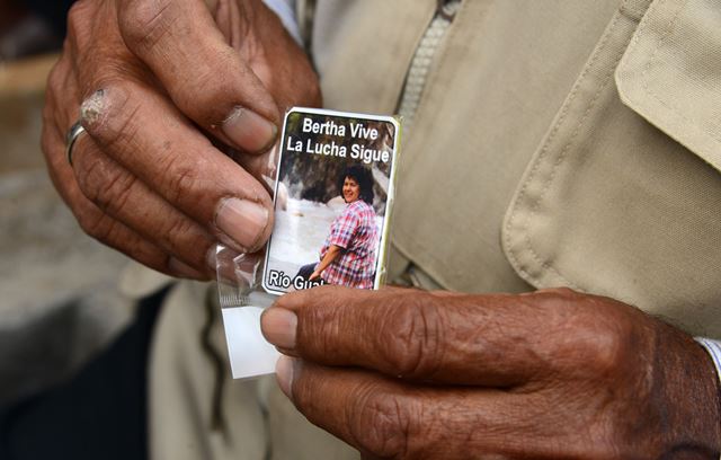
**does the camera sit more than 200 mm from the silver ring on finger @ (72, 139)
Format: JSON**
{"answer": true}

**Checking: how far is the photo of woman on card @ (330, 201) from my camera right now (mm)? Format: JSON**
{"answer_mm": 294}

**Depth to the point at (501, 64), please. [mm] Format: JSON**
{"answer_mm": 303}

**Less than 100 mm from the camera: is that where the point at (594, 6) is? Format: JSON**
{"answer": false}

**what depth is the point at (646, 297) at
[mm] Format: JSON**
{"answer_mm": 286}

